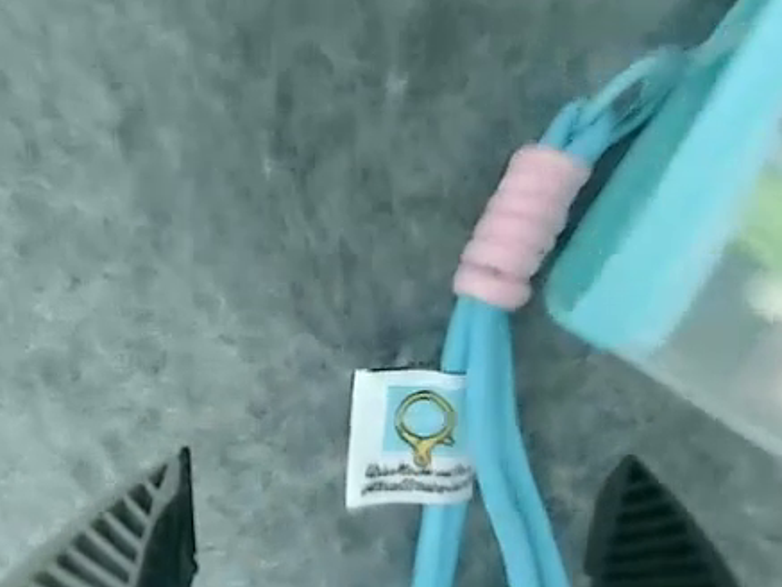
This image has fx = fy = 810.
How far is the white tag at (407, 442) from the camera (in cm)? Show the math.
Actual span: about 3.0 cm
Edge pixels: (405, 371), (410, 502)
Span in the image = sqrt((410 - 405)^2 + (502 - 371)^2) = 131 px
Depth = focal length * actual span / span in the image = 810 * 3.0 / 131 = 18.5 cm
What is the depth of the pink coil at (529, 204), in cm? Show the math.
Actual span: about 3.1 cm
Edge pixels: (483, 300), (556, 151)
Span in the image = sqrt((556 - 483)^2 + (300 - 151)^2) = 166 px
Depth = focal length * actual span / span in the image = 810 * 3.1 / 166 = 15.1 cm
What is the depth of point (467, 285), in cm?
16.0
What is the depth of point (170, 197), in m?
0.164
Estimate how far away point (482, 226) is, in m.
0.159
